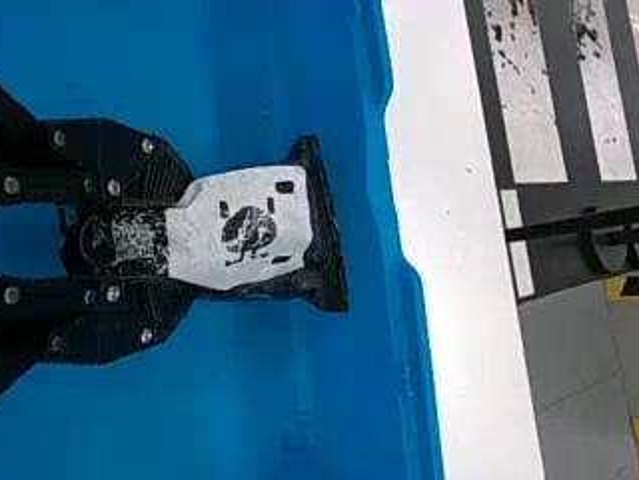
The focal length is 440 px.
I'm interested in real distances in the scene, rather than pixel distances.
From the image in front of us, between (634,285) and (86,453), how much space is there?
218.3 cm

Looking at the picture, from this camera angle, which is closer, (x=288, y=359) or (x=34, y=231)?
(x=34, y=231)

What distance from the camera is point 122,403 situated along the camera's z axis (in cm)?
19.5

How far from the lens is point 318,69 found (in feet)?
0.740

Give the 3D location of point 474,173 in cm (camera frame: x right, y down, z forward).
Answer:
(12.7, -5.5, 35.1)

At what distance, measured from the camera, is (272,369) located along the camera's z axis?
235mm

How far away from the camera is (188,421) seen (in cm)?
20.9

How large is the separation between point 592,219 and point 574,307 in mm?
633

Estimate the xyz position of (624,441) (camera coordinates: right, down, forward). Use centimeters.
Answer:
(130.0, 85.9, 179.2)

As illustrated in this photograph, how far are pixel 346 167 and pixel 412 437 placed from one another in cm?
13.0

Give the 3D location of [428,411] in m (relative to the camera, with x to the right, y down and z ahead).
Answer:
(0.049, 0.076, 0.192)

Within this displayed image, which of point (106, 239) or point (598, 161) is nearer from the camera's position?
point (106, 239)

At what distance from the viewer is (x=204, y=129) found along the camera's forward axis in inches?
9.17

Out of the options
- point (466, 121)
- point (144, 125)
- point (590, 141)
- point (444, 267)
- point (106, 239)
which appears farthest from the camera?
point (590, 141)

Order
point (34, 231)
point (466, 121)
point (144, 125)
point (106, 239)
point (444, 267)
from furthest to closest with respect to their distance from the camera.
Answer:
point (466, 121) → point (444, 267) → point (144, 125) → point (34, 231) → point (106, 239)

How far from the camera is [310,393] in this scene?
0.776 feet

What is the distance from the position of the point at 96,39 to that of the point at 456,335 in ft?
0.936

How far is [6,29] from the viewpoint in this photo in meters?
0.190

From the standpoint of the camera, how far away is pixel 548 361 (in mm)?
1582

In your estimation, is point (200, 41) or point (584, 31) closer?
point (200, 41)

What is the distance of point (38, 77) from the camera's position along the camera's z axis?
19.4cm

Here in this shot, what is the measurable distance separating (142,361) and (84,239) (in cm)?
7.9

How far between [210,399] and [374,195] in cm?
12.8
